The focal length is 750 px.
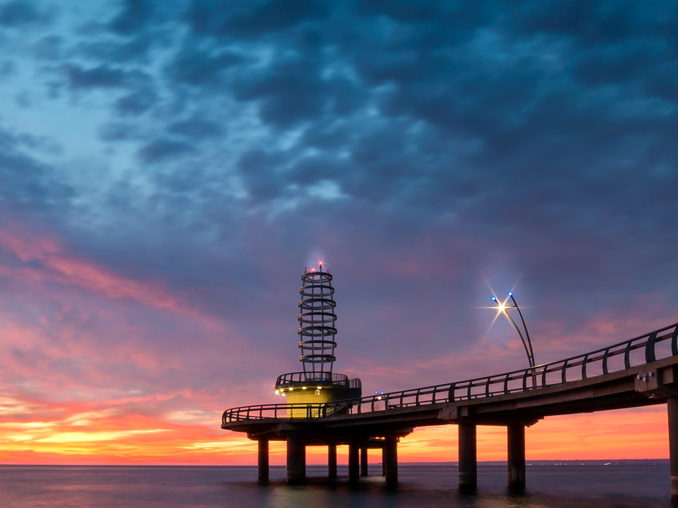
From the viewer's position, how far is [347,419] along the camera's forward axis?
62.6 m

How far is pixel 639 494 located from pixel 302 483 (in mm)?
30486

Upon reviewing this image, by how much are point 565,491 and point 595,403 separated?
77.3 ft

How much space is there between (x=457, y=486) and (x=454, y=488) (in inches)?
205

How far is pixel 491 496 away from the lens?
52783 millimetres

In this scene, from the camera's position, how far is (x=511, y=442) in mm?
62541

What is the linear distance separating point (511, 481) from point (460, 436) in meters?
9.26

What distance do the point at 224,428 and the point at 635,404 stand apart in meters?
42.8

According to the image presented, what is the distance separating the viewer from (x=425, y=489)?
223ft

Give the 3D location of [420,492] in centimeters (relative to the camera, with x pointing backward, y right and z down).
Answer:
(-6001, 656, 1950)

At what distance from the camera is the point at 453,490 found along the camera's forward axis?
6357cm

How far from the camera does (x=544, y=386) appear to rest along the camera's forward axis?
45521mm

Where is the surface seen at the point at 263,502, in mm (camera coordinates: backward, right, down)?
(-47893, -4937, 16364)

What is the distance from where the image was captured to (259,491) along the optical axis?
6387 cm

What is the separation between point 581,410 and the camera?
167 ft

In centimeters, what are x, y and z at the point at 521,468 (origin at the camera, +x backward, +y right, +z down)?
(-6433, 1568, 1864)

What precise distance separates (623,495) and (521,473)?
9.65m

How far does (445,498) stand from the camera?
51028mm
